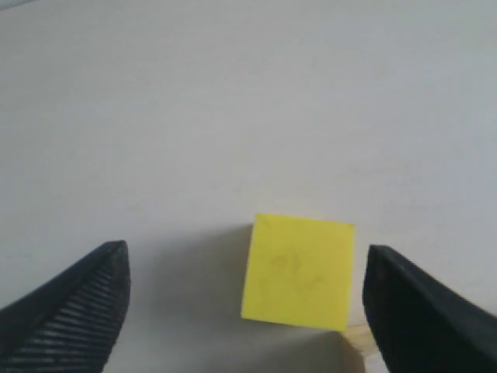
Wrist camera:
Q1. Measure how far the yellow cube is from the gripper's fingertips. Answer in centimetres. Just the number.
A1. 10.7

